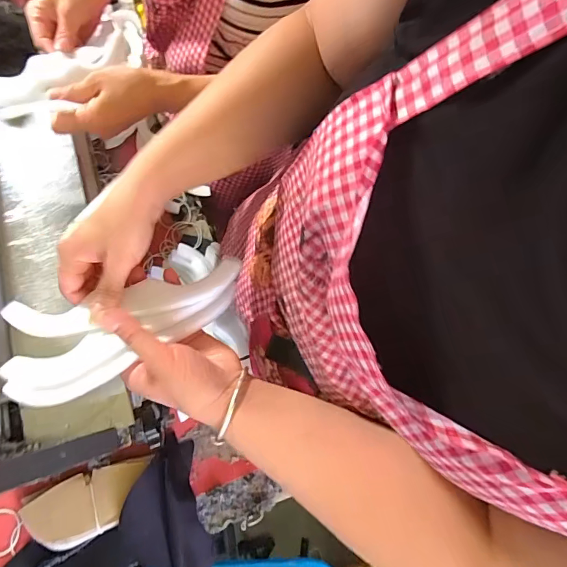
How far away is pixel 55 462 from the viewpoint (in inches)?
12.07

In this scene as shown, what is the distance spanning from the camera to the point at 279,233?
0.35 m

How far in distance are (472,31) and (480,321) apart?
4.82 inches

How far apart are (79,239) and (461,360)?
0.27 m

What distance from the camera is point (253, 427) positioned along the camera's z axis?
30.6cm

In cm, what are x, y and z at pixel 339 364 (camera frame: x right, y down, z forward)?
(3.8, 5.8, 32.0)

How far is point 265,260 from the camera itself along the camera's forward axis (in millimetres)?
400

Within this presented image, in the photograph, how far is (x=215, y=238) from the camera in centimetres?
65.4

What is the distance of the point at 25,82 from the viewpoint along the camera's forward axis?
1.138ft

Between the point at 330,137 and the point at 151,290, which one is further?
the point at 151,290

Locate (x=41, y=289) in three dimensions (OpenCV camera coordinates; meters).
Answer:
(-0.251, 0.005, 0.381)

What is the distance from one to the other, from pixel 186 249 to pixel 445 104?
0.45m

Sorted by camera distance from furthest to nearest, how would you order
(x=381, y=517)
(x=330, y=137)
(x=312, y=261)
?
(x=381, y=517), (x=312, y=261), (x=330, y=137)

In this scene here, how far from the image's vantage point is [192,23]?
0.41m

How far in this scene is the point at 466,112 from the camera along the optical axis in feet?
0.56

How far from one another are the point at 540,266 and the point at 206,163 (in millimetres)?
237

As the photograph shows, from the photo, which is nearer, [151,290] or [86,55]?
[151,290]

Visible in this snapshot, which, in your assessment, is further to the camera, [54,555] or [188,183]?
[54,555]

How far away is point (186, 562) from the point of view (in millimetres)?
510

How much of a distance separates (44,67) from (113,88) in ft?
0.30

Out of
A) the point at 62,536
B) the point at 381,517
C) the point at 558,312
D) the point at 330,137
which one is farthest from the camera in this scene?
the point at 62,536

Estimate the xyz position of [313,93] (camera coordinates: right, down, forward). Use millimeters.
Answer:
(22, -160, 323)

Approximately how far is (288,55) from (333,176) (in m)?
0.15
